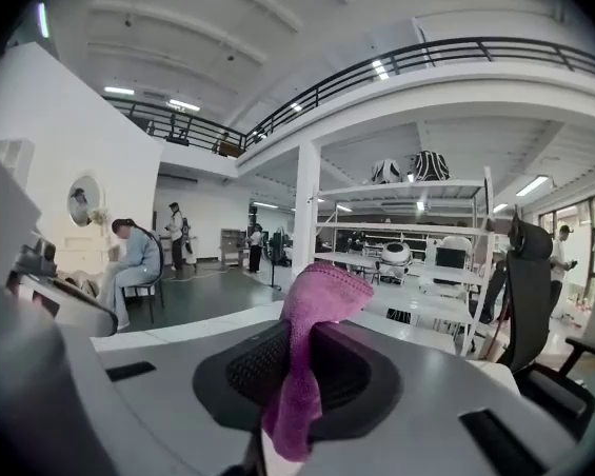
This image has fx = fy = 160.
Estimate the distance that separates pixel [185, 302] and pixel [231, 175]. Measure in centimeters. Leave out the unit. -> 303.9
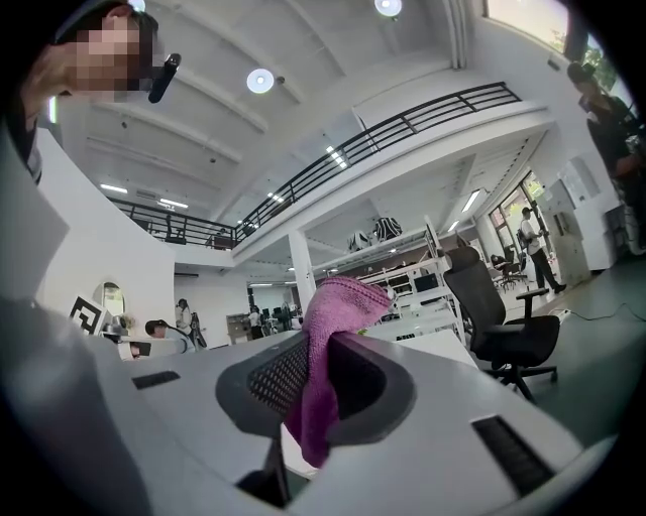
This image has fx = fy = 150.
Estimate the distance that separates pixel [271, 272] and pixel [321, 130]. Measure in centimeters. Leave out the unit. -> 477.4
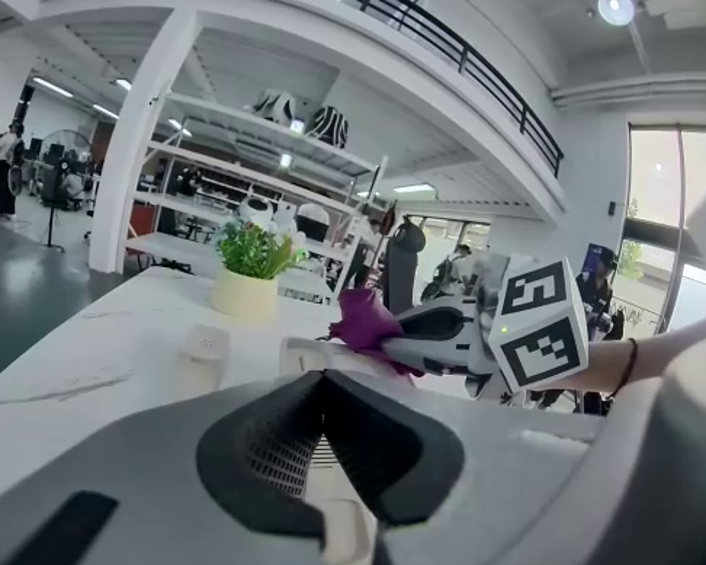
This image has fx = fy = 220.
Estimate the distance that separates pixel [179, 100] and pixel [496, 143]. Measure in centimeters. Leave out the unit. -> 308.7
